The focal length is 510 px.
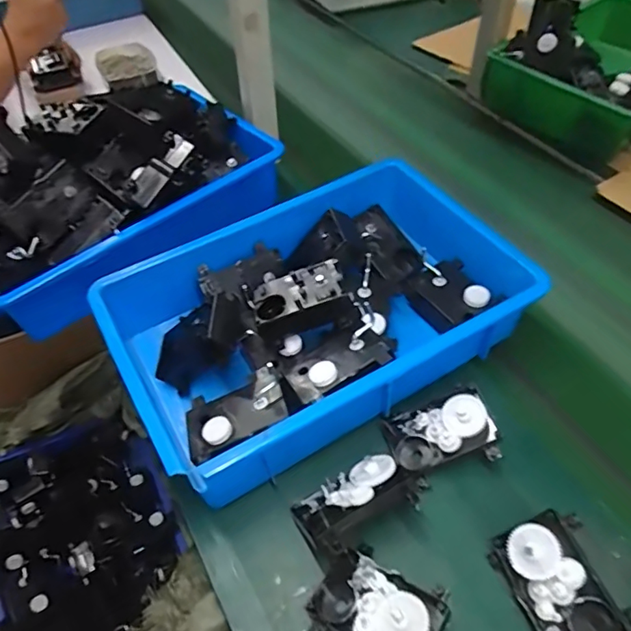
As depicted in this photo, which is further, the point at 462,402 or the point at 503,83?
the point at 503,83

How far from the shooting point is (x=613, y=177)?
0.737m

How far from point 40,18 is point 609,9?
99.9 cm

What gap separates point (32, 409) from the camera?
3.504 feet

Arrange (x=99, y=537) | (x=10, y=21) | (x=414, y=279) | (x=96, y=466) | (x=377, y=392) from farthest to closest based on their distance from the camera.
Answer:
(x=96, y=466)
(x=99, y=537)
(x=10, y=21)
(x=414, y=279)
(x=377, y=392)

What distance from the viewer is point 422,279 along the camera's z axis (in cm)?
59.9

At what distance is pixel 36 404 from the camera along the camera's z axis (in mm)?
1068

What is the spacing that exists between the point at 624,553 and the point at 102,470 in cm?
99.7

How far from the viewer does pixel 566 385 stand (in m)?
0.550

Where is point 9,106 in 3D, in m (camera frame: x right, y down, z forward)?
(-0.484, -0.331, 0.813)

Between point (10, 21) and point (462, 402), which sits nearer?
point (462, 402)

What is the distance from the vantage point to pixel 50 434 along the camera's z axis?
1.127 meters

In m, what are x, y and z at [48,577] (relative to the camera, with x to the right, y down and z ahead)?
(-0.489, 0.480, 0.940)

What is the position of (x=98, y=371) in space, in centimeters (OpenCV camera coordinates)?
(-47.2, 12.2, 111.8)

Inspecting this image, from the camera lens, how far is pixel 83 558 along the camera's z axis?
3.179ft

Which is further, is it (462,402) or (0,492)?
(0,492)

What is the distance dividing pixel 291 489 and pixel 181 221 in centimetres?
35.7

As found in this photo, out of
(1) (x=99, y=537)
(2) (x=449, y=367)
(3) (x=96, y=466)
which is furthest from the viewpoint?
(3) (x=96, y=466)

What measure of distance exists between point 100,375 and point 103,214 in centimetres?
61.5

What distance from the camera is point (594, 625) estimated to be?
38.4 centimetres

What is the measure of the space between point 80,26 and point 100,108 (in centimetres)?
73.1

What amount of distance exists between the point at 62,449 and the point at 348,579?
899 mm

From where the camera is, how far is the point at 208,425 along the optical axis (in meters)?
0.481
